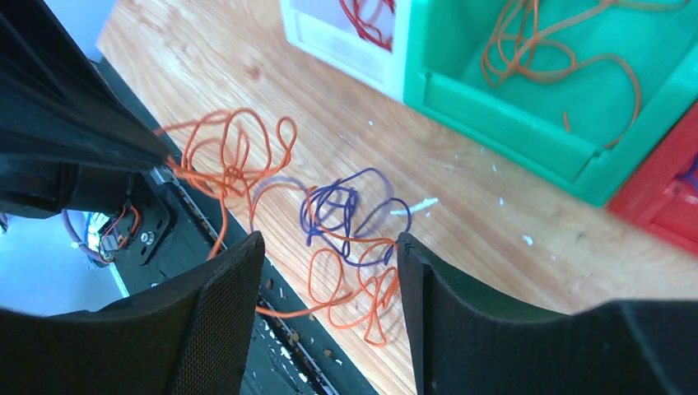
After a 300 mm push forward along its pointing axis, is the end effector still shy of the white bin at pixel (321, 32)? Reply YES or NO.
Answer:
NO
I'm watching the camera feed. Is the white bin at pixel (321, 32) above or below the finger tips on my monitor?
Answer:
above
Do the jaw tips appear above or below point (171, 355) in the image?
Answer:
above
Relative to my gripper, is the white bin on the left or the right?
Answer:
left
